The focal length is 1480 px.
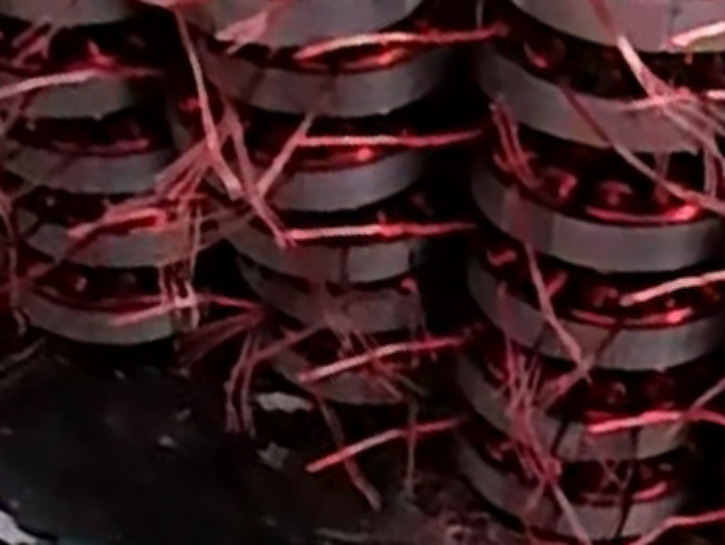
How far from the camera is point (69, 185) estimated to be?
0.480 m

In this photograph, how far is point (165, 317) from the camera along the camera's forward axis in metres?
0.507

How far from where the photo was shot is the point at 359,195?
1.445ft

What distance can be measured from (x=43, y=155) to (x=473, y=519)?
18.0 centimetres

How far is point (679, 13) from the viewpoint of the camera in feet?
1.216

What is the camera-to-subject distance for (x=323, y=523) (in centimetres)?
48.0

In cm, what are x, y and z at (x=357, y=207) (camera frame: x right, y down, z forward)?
(-0.1, -1.9, 44.1)

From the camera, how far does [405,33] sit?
40.5 cm

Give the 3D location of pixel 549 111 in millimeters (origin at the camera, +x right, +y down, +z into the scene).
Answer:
(50, -43, 397)

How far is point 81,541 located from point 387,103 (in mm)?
168

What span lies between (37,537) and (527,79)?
0.683ft

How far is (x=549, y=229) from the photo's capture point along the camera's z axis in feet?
1.361

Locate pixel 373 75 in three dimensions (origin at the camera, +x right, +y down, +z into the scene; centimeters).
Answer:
(0.3, -5.6, 42.0)

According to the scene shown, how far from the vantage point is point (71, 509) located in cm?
47.6

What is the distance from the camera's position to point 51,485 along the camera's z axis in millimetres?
484
